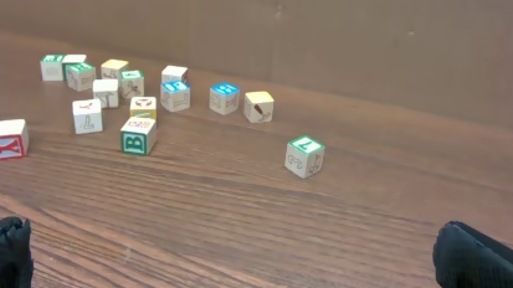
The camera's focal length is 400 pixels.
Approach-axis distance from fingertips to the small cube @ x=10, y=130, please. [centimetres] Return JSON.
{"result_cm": 28.8}
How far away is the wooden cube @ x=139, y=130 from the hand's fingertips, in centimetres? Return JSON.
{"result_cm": 35.7}
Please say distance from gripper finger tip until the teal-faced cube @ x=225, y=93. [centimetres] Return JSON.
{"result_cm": 43.7}
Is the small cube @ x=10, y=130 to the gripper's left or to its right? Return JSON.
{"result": "left"}
